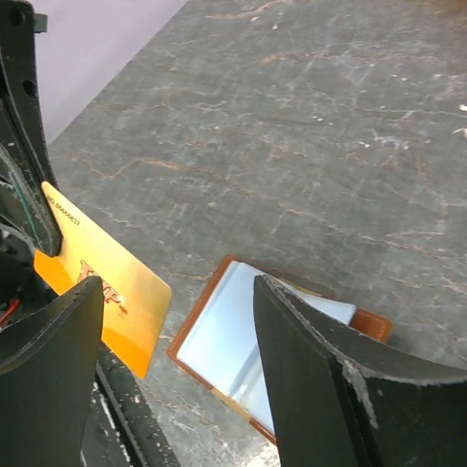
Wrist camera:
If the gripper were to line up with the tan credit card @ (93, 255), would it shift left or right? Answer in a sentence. In this image, the tan credit card @ (93, 255) sits on the gripper's left.
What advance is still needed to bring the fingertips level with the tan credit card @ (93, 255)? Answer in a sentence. The forward offset of the tan credit card @ (93, 255) from the gripper's fingertips along the approach axis is 1.0 inches.
